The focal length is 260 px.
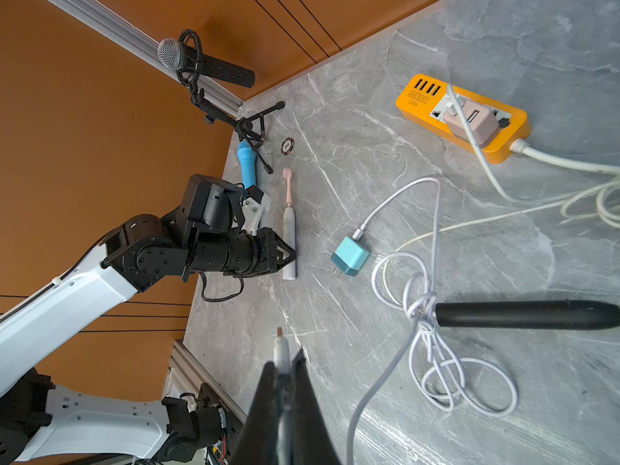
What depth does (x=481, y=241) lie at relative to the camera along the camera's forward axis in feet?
1.060

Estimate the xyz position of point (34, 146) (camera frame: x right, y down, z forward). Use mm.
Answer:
(-604, -176, 508)

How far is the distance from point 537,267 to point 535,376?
0.097m

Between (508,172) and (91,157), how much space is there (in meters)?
0.811

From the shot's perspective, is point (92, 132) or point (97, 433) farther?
point (92, 132)

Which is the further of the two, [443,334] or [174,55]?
[174,55]

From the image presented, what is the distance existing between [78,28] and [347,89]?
0.636 meters

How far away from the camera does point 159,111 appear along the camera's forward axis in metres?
0.687

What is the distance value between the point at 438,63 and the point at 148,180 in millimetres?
705

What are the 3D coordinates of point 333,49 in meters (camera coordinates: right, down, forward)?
(0.050, -0.379, 0.576)

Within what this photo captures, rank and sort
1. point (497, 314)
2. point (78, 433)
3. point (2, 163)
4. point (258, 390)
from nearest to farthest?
point (258, 390) → point (497, 314) → point (78, 433) → point (2, 163)

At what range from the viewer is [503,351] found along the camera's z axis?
0.956 feet

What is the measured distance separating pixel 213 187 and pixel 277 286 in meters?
0.264

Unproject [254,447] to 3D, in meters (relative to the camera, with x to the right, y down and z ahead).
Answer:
(-0.013, 0.047, 0.060)

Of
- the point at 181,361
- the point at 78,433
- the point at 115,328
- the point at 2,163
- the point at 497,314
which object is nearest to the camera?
the point at 497,314

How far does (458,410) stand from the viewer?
1.000 feet

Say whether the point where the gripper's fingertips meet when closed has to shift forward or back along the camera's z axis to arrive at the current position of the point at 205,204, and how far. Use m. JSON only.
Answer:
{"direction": "forward", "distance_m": 0.228}

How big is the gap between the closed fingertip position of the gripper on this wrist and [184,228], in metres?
0.274

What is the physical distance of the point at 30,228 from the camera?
0.515 m

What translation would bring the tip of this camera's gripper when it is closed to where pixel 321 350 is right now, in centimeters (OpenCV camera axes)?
(2.6, 12.9, 33.5)

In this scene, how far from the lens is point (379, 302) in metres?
0.386

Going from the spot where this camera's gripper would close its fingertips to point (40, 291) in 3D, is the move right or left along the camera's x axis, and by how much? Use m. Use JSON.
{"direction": "left", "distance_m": 0.302}

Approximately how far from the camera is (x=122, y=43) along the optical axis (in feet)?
1.975

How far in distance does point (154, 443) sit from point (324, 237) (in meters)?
0.425

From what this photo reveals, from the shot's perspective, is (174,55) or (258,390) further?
(174,55)

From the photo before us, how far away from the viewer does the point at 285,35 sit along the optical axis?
0.557 metres

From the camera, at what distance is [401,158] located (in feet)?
1.341
